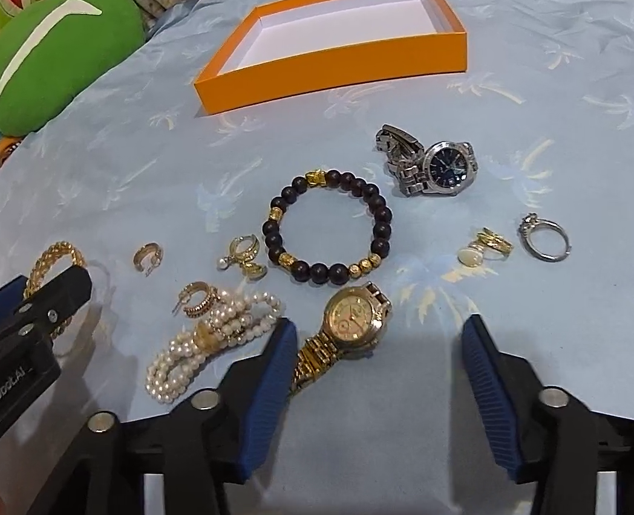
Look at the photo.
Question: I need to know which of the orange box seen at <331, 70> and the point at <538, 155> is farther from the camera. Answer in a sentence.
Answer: Depth comparison of the orange box seen at <331, 70> and the point at <538, 155>: the farther is the orange box seen at <331, 70>.

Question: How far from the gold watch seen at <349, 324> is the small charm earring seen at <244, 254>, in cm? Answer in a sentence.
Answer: In the real scene, the small charm earring seen at <244, 254> and the gold watch seen at <349, 324> are separated by 6.6 cm, point to point.

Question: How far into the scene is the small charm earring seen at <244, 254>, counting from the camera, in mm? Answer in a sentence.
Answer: The camera is separated from the small charm earring seen at <244, 254> by 171 mm.

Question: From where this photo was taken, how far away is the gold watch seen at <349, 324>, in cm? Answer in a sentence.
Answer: Looking through the camera, the gold watch seen at <349, 324> is about 12.9 cm away.

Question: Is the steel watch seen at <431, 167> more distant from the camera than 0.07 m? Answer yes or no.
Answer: Yes.

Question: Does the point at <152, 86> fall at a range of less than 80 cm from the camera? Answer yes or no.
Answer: Yes.

